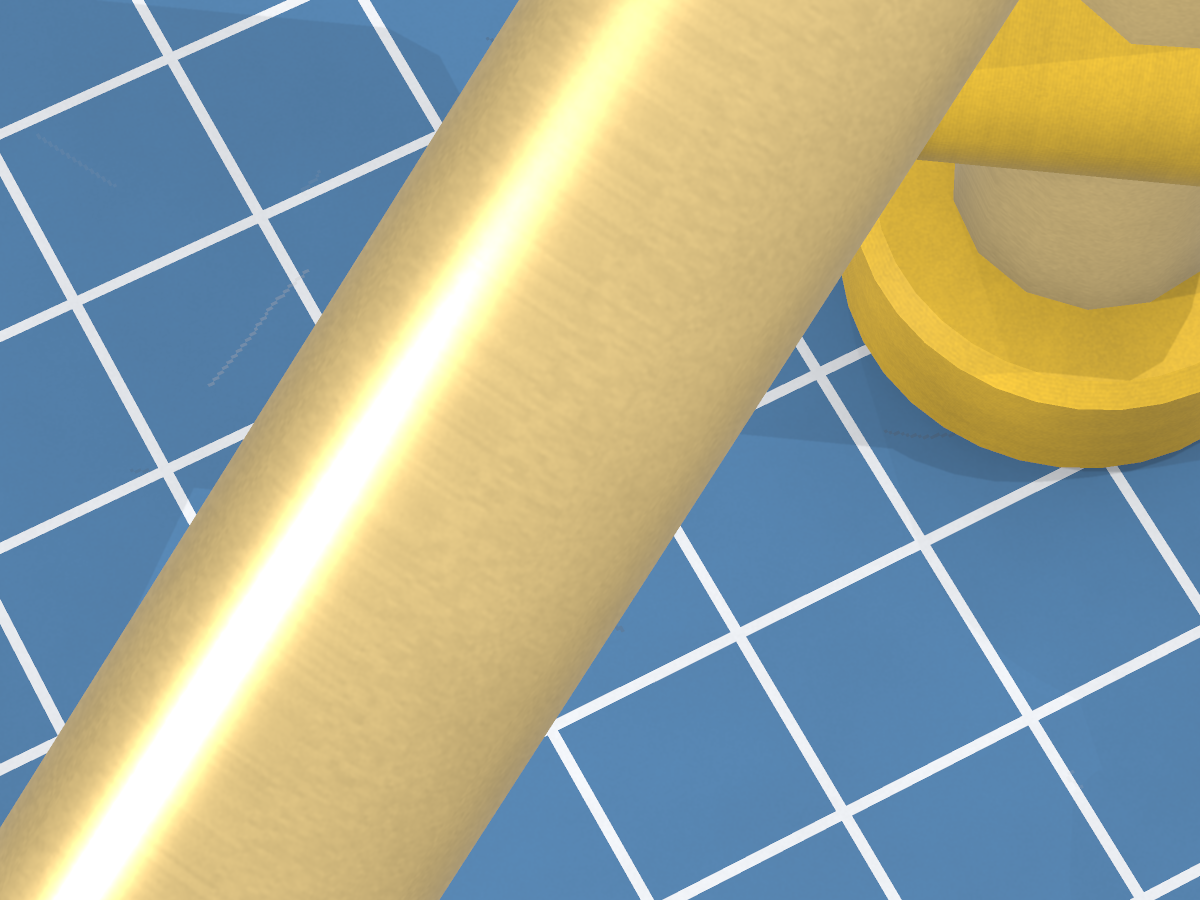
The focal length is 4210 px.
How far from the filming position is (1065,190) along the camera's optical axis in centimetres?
75.4

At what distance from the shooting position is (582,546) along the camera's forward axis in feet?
1.705

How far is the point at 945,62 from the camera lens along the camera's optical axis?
1.696ft

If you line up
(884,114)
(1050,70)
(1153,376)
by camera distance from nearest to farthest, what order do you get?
(884,114), (1050,70), (1153,376)

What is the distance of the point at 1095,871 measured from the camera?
2.571 feet

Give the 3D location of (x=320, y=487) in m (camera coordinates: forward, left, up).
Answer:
(0.518, 0.034, -0.005)

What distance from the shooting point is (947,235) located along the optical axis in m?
0.798

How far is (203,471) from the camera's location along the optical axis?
812 millimetres

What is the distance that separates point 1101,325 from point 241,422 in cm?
16.7

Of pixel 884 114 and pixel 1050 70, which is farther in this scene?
pixel 1050 70

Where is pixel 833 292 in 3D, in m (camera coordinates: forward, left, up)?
(0.831, -0.046, 0.031)

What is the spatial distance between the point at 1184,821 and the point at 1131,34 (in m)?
0.166

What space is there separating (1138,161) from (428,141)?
175 mm

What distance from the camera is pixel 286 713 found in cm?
51.8

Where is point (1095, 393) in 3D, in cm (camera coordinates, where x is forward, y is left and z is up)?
(78.7, -9.3, 1.1)

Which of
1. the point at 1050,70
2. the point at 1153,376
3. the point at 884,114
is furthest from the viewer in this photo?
the point at 1153,376

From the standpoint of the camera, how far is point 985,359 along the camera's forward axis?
2.587 feet

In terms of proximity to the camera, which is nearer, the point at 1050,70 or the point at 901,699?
the point at 1050,70

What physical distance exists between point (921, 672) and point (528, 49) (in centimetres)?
30.4

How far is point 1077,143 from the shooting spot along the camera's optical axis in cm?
71.8

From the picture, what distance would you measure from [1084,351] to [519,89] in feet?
0.957

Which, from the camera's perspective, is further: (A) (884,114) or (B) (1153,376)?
(B) (1153,376)

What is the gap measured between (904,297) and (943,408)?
2.7 cm
